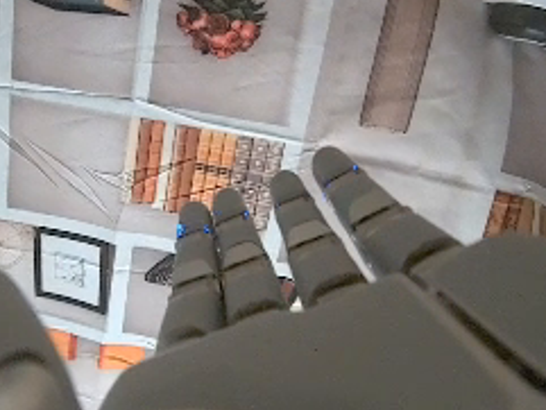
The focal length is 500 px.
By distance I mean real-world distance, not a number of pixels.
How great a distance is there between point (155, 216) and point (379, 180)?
274 millimetres

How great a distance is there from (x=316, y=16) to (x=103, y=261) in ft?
1.264

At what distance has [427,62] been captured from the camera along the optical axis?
579mm

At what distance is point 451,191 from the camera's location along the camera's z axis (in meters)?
0.616

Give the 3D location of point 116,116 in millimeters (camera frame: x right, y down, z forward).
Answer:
(-194, -100, 590)

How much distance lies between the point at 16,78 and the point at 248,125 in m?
0.289

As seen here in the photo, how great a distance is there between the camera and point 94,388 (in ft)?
2.304

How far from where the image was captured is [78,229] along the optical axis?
24.94 inches

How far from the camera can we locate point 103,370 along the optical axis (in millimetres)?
695

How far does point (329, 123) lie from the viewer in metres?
0.596

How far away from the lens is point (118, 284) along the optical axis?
2.152ft

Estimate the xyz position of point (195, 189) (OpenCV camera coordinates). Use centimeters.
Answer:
(-10.0, -1.9, 61.8)

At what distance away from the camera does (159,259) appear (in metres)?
0.646

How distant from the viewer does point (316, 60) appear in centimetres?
57.8

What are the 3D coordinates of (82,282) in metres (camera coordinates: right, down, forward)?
(-0.262, 0.096, 0.655)
